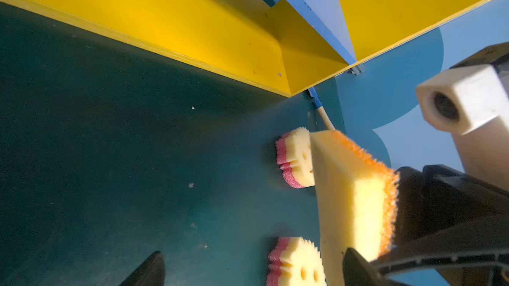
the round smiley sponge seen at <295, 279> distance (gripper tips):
20.2 cm
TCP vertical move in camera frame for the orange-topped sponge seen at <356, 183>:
up
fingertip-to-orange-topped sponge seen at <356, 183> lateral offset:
right 5.5 cm
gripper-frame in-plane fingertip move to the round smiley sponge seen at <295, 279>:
right 5.5 cm and down 16.9 cm
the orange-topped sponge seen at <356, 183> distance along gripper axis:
2.4 cm
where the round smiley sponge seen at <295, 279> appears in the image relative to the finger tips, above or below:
below
